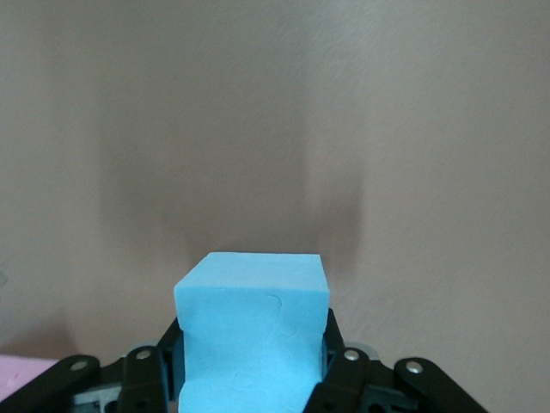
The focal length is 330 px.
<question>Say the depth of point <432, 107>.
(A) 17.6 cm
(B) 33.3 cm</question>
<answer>A</answer>
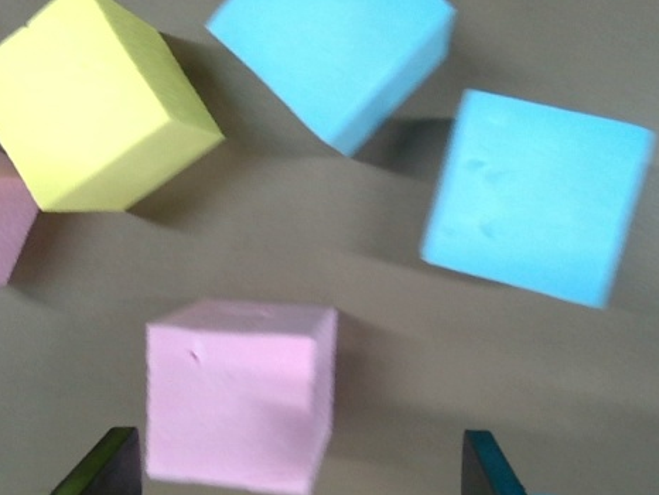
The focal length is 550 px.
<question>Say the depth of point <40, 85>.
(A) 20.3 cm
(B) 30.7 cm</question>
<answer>A</answer>
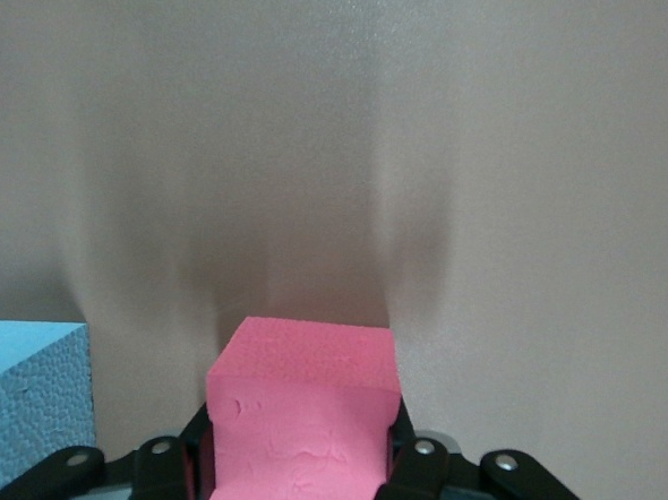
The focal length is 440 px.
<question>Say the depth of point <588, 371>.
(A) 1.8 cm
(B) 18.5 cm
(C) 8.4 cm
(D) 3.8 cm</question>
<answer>B</answer>
